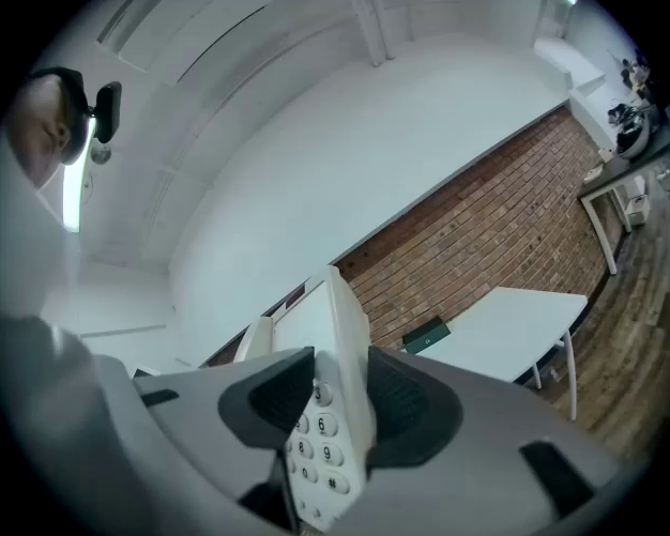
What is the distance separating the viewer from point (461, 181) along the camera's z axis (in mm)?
808

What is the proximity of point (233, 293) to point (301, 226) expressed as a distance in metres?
0.838

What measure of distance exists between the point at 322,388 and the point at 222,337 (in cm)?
173.6

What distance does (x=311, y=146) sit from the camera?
107.0cm

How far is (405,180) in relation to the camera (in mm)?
816

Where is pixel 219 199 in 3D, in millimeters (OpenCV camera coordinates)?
(-1218, -726, 1444)

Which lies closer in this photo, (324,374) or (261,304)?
(324,374)

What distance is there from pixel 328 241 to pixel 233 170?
4.622 ft

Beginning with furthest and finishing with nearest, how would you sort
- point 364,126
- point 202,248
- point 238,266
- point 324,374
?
point 202,248
point 238,266
point 364,126
point 324,374

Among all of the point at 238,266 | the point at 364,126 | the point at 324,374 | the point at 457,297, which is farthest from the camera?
the point at 238,266

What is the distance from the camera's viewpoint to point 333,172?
0.985 meters

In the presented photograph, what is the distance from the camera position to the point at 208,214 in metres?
1.516

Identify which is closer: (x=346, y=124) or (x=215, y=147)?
(x=346, y=124)

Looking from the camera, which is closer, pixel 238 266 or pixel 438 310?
pixel 438 310

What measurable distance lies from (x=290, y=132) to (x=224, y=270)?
137.3 centimetres

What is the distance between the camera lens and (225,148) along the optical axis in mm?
1328

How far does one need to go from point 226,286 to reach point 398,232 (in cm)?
146.3

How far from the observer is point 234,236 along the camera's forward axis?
4.224 feet

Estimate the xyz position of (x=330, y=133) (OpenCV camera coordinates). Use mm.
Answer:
(-42, -1022, 1023)

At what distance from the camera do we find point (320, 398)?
3.89 inches

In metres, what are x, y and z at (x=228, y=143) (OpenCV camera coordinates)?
(-1.144, -1.329, 1.311)

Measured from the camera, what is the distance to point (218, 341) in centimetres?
134.4

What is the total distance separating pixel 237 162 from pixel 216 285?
1292 mm
